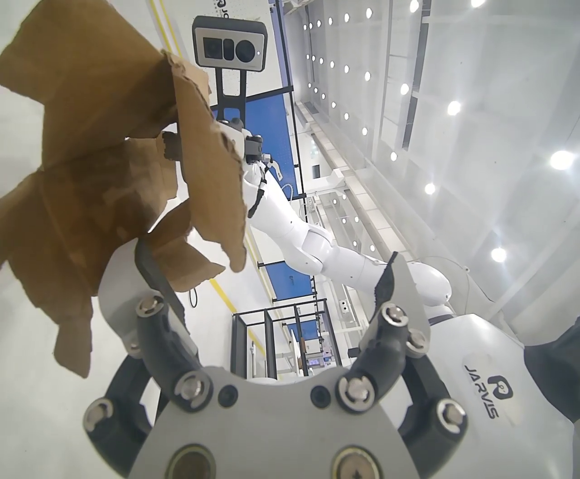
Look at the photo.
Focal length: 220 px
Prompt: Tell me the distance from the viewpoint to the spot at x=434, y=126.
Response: That's 401 cm.

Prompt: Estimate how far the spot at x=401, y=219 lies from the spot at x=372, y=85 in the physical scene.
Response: Best guess: 336 cm.

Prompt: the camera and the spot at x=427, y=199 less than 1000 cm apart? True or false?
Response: true

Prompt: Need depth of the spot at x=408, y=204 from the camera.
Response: Somewhere near 509 cm.

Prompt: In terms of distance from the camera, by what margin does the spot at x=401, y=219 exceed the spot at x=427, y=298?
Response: Around 496 cm deeper.

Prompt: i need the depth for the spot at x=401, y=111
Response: It's about 458 cm away.

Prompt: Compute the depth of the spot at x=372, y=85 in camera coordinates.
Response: Looks like 513 cm.

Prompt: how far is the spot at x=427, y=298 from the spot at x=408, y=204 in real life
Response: Estimated: 552 cm.

